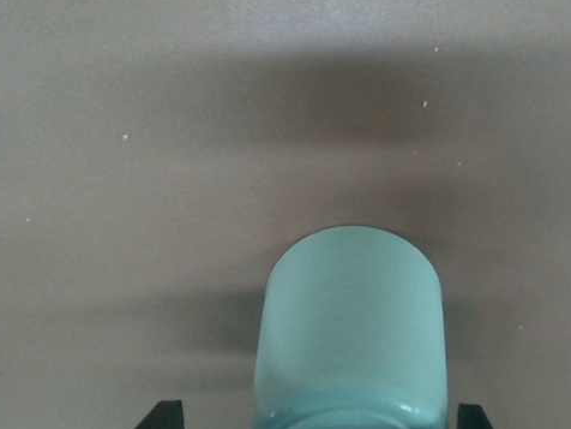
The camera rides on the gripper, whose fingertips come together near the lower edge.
I need the distance between the fingertips and the blue cup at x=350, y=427. Give it in m. Answer: 0.048 m
